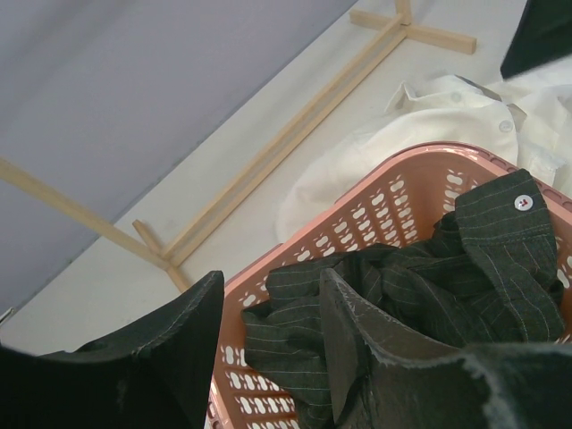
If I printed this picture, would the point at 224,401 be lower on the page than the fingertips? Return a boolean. True.
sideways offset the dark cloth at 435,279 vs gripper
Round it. Looks like 5 inches right.
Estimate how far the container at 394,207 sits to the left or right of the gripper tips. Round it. From here, 5 inches right.
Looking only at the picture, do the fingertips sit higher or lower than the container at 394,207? The fingertips are lower in the picture.
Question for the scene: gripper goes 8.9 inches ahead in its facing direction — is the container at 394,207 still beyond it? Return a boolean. False
